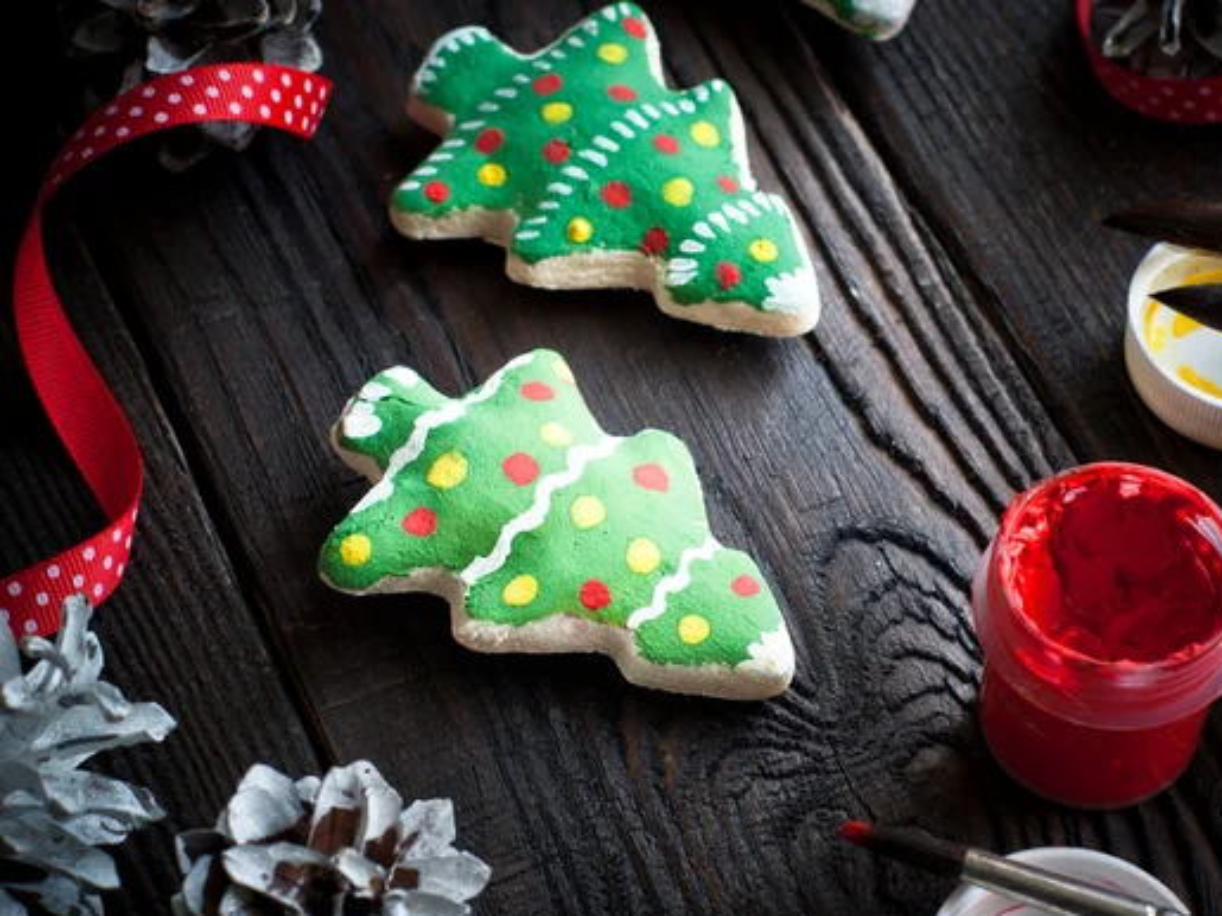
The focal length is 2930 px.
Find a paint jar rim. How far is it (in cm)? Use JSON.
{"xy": [1109, 677], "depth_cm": 35.5}
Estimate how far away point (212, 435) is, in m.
0.41
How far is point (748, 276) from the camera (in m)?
0.41
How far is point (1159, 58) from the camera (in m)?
0.42
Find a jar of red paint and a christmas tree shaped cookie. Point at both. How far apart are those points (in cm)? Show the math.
Jar of red paint: pixel (1109, 632), depth ~ 36.7 cm
Christmas tree shaped cookie: pixel (549, 532), depth ~ 38.8 cm
Difference across the image ~ 7.3 cm
Depth difference = 38.8 - 36.7 = 2.1 cm
Straight-line distance = sqrt(difference across the image**2 + depth difference**2) = sqrt(7.3**2 + 2.1**2) = 7.6 cm
